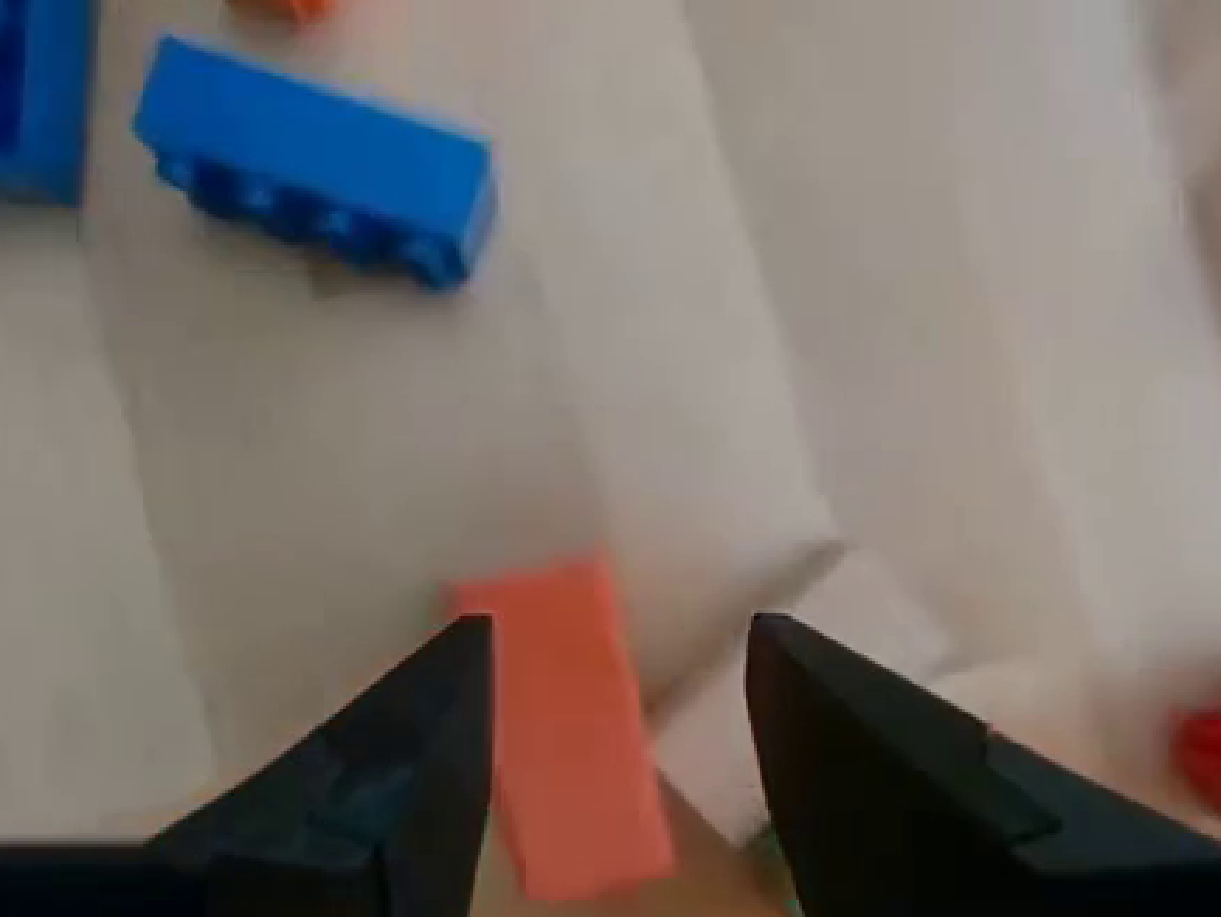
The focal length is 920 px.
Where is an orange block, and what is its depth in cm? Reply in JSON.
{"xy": [583, 817], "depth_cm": 16.6}
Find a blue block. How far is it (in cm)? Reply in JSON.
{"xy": [288, 156], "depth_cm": 16.6}
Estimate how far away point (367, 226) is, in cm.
17.5
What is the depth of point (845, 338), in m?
0.196
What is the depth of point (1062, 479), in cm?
19.6
